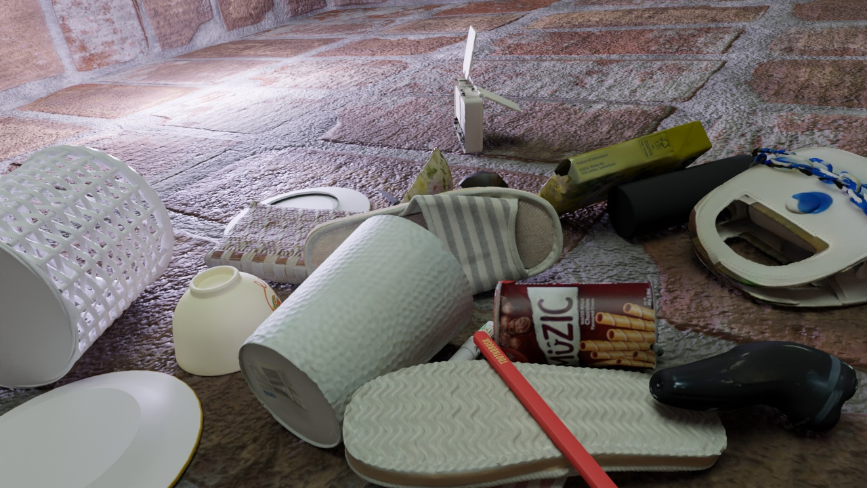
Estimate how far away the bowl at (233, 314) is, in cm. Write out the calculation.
Edges: (248, 273), (187, 372)
Physical span ≈ 11.7 cm
Span in pixels = √((248 − 187)² + (372 − 273)²) = 116 px
Focal length ≈ 620 px
Depth = focal length × physical span ÷ span in pixels = 620 × 11.7 ÷ 116 = 62.5 cm
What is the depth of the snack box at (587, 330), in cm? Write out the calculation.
Edges: (493, 326), (657, 328)
Physical span ≈ 13.1 cm
Span in pixels = √((657 − 493)² + (328 − 326)²) = 164 px
Depth = focal length × physical span ÷ span in pixels = 620 × 13.1 ÷ 164 = 49.5 cm
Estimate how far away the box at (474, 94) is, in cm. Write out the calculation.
Edges: (470, 26), (519, 112)
Physical span ≈ 16.4 cm
Span in pixels = √((519 − 470)² + (112 − 26)²) = 99 px
Depth = focal length × physical span ÷ span in pixels = 620 × 16.4 ÷ 99 = 102.7 cm
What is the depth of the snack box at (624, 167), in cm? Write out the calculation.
Edges: (539, 194), (708, 136)
Physical span ≈ 21.4 cm
Span in pixels = √((708 − 539)² + (194 − 136)²) = 179 px
Depth = focal length × physical span ÷ span in pixels = 620 × 21.4 ÷ 179 = 74.1 cm
